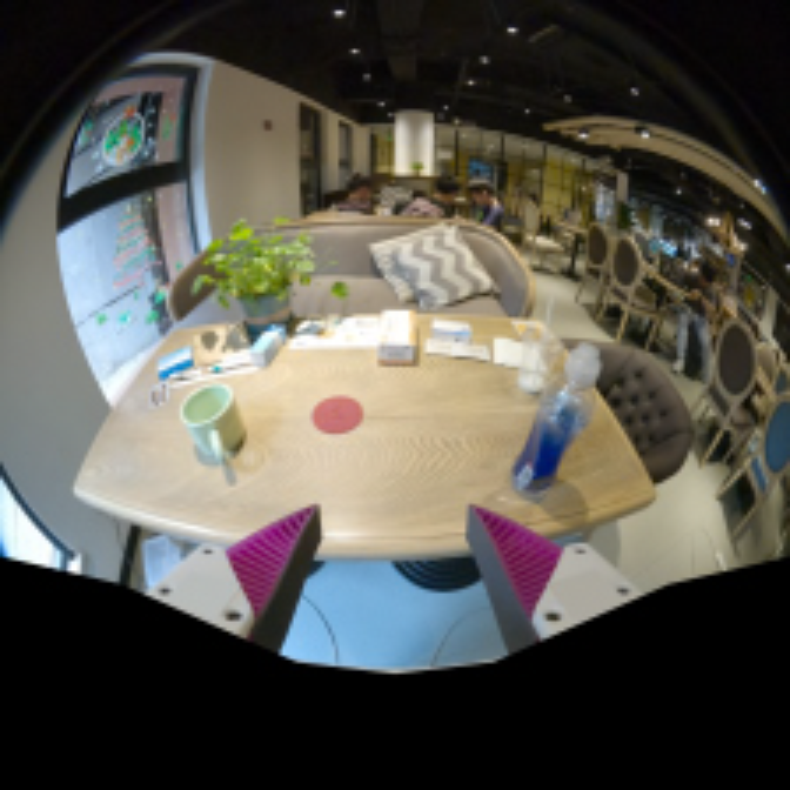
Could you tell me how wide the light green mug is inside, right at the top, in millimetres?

Approx. 95 mm.

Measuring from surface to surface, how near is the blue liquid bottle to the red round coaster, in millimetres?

Approx. 254 mm.

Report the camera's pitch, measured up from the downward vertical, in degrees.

Approx. 49 degrees.

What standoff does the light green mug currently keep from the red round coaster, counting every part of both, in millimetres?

Approx. 117 mm.

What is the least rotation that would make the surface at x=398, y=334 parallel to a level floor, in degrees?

Approx. 2 degrees.

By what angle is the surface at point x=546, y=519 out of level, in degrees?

Approx. 0 degrees.

